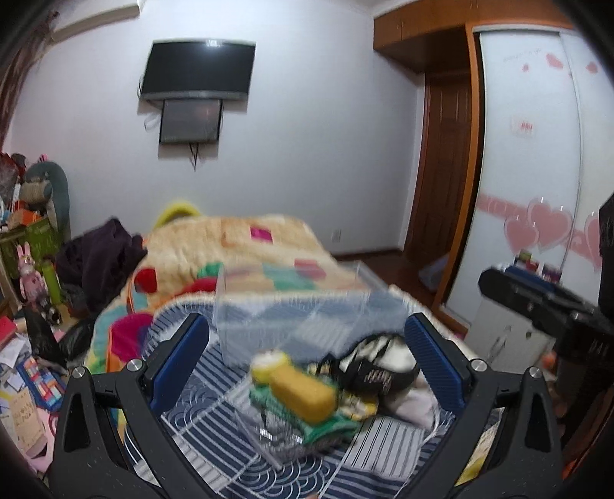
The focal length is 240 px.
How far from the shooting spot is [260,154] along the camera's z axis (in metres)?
1.520

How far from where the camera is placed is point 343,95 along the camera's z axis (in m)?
1.597

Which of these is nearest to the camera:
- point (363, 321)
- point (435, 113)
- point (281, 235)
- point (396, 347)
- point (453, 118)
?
point (396, 347)

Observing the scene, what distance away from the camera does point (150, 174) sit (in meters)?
1.223

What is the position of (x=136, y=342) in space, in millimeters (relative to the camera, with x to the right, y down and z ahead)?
(-382, 210, 392)

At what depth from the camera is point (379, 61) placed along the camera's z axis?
5.205 feet

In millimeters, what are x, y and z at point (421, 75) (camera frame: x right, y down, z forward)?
(1197, -1822, 1765)

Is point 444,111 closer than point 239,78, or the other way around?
point 239,78

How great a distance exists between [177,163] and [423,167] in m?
2.151

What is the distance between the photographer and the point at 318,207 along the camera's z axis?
1.881 metres

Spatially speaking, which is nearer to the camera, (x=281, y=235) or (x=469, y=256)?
(x=281, y=235)

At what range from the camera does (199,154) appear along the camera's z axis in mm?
1335

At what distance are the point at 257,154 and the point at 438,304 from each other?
1576 millimetres

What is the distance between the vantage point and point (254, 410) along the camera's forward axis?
8.13 inches

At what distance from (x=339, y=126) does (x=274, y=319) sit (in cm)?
173.6

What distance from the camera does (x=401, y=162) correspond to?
2.106 meters

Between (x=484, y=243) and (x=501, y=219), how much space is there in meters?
0.176

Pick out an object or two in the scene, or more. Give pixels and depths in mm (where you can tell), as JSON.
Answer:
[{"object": "tablecloth", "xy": [237, 456]}, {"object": "yellow sponge", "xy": [301, 395], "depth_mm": 155}, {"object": "storage box", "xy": [292, 326], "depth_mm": 256}]
